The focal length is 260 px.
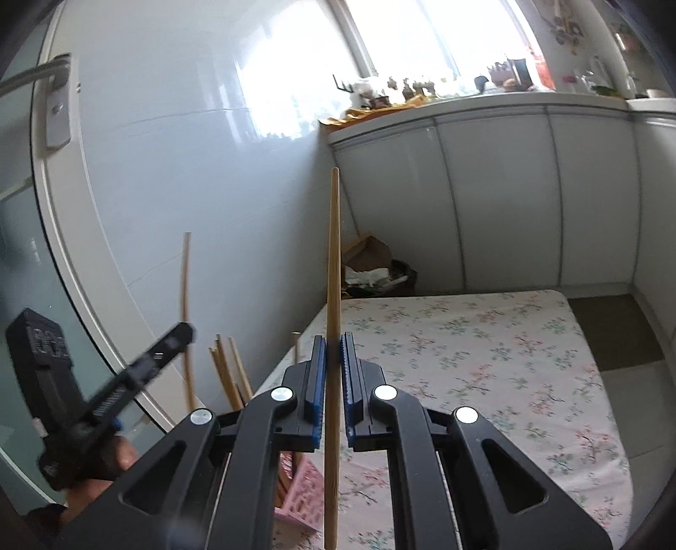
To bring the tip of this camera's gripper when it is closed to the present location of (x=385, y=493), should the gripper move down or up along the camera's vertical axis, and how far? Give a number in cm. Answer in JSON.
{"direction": "down", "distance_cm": 21.7}

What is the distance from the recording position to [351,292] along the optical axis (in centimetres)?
74.9

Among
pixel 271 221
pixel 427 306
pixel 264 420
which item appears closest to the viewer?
pixel 264 420

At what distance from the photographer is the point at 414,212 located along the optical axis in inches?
34.87

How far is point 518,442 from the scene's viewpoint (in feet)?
0.705

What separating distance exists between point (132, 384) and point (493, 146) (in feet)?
3.124

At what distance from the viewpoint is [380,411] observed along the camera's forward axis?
0.074 m

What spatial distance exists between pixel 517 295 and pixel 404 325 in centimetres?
26.1

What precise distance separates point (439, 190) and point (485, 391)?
0.697m

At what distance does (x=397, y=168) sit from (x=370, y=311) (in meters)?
0.539

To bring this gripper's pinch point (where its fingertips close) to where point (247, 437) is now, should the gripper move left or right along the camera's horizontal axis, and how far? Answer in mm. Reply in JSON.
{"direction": "left", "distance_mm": 24}

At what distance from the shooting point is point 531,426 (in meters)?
0.224

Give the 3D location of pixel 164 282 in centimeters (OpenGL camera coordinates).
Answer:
(-32.5, -0.5, -42.5)

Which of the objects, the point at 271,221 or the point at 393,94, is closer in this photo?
the point at 271,221

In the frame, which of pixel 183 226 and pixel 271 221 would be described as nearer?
pixel 183 226

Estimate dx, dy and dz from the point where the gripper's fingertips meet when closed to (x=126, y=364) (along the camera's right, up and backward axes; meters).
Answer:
(-0.272, -0.074, -0.117)

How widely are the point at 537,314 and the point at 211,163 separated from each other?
0.755m

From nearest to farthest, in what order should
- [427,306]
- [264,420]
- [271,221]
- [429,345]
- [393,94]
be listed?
[264,420], [429,345], [427,306], [271,221], [393,94]

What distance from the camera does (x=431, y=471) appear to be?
4.6 cm

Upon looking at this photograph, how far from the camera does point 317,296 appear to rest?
0.826m

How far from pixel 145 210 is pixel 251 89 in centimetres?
47.8

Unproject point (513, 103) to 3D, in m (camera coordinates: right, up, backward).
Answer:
(0.554, 0.545, -0.518)

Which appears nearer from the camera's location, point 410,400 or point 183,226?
point 410,400

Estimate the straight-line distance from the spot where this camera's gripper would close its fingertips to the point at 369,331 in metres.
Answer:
0.418

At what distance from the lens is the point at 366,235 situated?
88.6 centimetres

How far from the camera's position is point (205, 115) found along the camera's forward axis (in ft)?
1.554

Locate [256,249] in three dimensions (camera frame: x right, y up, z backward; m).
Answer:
(-0.191, 0.076, -0.625)
